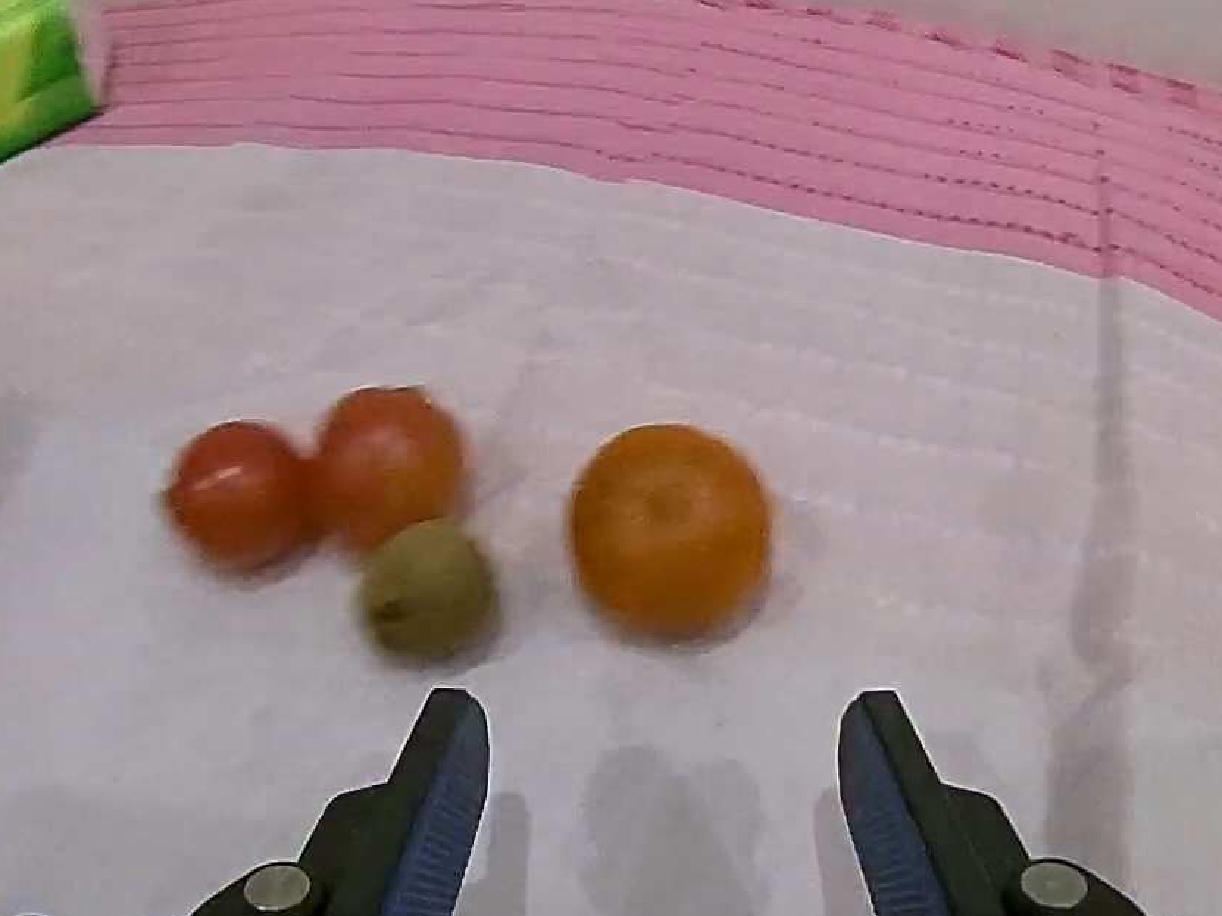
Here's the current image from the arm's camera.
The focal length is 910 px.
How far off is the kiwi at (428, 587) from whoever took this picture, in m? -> Looks like 0.156 m.
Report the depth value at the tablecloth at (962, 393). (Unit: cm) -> Approximately 20.5 cm.
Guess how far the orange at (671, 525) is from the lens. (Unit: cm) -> 15.4 cm.
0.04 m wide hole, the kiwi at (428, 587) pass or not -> yes
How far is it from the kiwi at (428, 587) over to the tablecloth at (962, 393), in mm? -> Looks like 128 mm.
